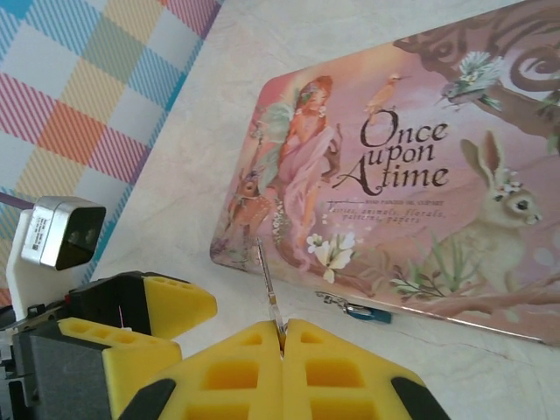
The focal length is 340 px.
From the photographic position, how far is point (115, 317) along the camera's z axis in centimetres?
26.4

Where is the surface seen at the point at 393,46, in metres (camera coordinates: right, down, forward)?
(0.081, -0.114, 0.237)

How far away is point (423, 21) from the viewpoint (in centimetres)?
33.6

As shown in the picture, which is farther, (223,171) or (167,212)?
(167,212)

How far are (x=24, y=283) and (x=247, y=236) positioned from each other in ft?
0.480

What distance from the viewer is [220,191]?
464 mm

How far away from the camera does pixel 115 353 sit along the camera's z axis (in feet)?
0.520

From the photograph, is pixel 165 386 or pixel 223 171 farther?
pixel 223 171

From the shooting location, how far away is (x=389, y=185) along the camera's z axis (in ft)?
0.668

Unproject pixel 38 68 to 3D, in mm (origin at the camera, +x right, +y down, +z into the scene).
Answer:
(-399, -240, 573)

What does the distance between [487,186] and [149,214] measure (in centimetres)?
52.1

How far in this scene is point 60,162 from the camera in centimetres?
62.8

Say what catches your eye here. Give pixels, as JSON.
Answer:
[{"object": "key", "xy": [268, 284]}]

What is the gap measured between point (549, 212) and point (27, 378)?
0.249 m

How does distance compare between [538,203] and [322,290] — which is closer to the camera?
[538,203]

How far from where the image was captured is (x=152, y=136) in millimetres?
728

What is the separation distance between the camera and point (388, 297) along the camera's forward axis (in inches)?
7.13

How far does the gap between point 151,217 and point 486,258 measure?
1.676ft
